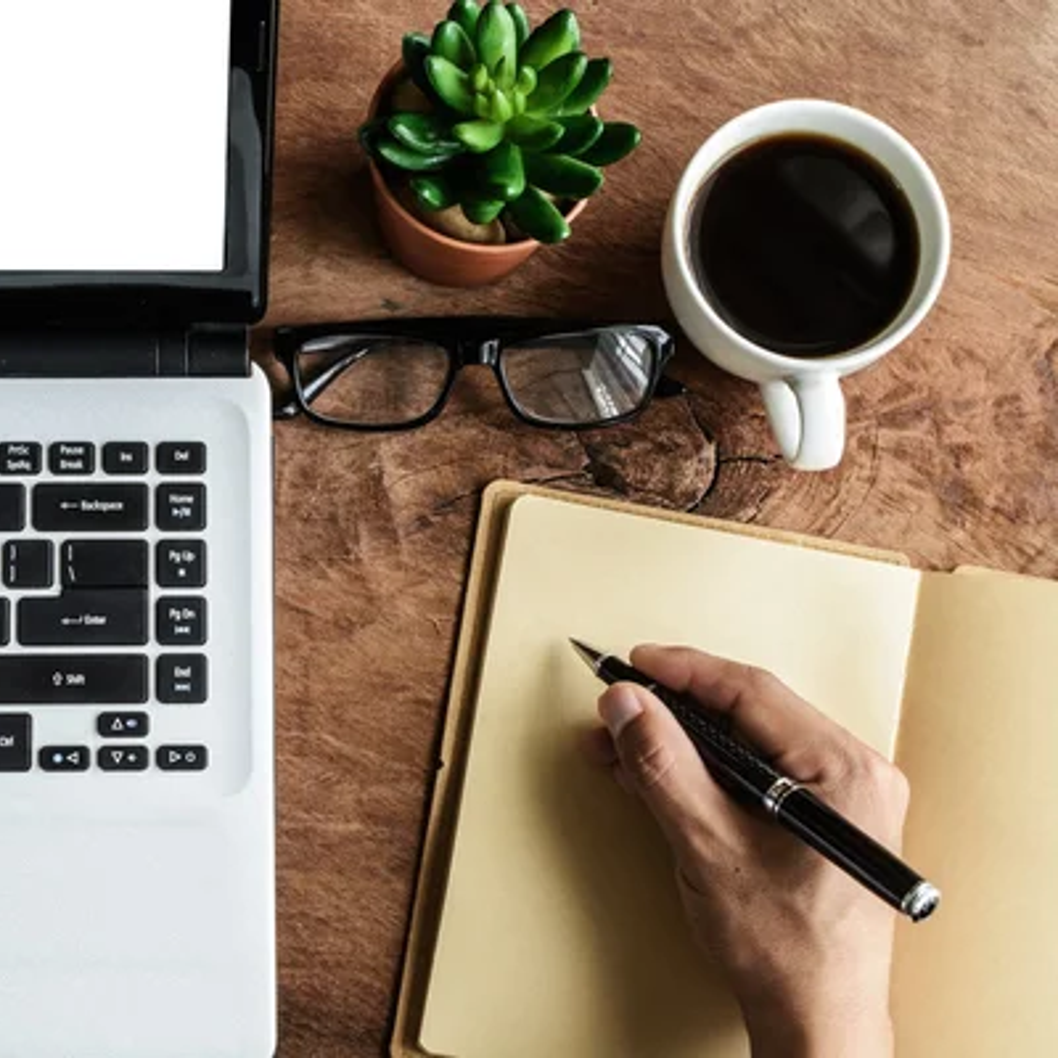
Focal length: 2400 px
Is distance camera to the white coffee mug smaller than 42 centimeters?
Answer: No.
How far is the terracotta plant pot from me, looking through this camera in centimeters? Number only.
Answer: 77.6
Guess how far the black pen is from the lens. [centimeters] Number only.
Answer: 76.0
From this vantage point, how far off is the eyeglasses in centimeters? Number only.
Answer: 81.1
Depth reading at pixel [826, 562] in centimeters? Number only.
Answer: 81.1
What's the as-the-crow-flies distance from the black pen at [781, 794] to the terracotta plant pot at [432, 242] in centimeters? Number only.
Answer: 20.9
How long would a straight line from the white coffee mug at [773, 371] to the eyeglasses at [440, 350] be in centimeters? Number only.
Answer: 11.2
